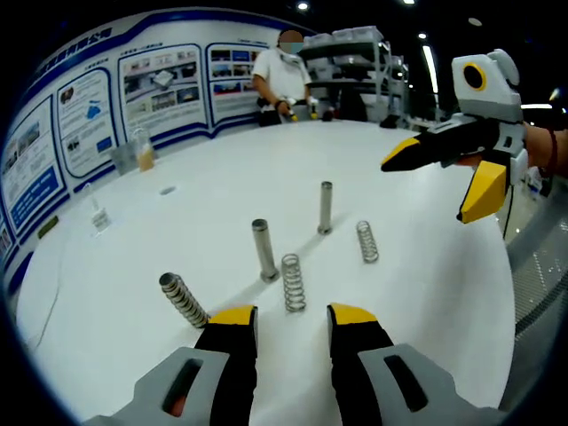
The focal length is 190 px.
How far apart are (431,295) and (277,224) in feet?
0.615

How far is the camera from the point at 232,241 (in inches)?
8.06

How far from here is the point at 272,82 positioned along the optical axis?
3.929 ft

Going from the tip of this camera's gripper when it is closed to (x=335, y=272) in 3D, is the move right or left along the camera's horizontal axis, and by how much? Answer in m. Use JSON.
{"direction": "right", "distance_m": 0.039}

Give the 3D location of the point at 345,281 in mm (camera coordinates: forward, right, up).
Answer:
(151, 49, -56)

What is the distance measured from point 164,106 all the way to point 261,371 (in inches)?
86.67

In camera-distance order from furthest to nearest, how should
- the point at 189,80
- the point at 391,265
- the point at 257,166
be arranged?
the point at 189,80 > the point at 257,166 > the point at 391,265

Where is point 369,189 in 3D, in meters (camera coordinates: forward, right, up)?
(0.293, 0.136, 0.047)

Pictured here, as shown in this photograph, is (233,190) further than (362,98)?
No

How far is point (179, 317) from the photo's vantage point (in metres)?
0.124

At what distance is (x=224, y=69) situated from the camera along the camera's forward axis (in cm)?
163.6

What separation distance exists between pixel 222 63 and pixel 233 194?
7.555 feet

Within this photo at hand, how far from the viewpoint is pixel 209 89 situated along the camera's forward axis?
1653mm

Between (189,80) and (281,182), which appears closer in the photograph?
(281,182)

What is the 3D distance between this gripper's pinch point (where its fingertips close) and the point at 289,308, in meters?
0.018

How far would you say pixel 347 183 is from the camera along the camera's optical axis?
316 millimetres

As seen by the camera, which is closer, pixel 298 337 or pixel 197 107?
pixel 298 337

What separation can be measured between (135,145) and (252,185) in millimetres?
592

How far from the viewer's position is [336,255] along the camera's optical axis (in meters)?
0.179

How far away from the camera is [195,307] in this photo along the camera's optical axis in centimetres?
10.8

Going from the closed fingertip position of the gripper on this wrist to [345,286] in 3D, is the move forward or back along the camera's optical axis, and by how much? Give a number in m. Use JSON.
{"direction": "forward", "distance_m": 0.031}

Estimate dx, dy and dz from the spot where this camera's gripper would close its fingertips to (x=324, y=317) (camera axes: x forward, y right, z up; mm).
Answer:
(9, 23, -16)

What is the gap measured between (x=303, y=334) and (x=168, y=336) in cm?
11.0

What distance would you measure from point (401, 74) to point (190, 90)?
3322 millimetres

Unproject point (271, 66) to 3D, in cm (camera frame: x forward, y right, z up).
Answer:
(113.5, -13.9, 120.2)

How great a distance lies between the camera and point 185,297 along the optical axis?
0.099 meters

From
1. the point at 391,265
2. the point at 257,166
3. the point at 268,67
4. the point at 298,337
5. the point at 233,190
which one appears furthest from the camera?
the point at 268,67
